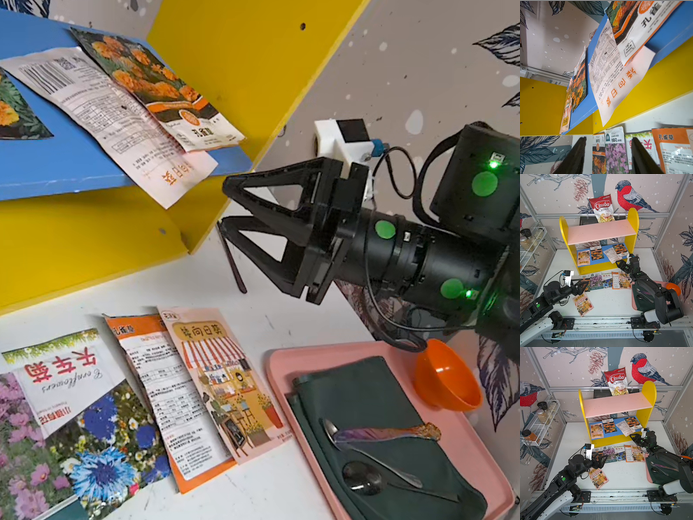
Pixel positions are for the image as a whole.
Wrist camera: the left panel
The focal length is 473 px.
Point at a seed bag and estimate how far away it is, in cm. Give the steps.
Location: (115, 120)
Endpoints: (39, 52), (193, 186)
Size in the image = sqrt((193 - 39)^2 + (186 - 52)^2) = 204 px
Real size ≈ 16.9 cm
Depth = focal length * real size / size in the image = 473 * 16.9 / 204 = 39.2 cm
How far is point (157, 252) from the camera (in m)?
0.57
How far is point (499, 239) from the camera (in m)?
0.32
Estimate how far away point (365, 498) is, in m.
0.52
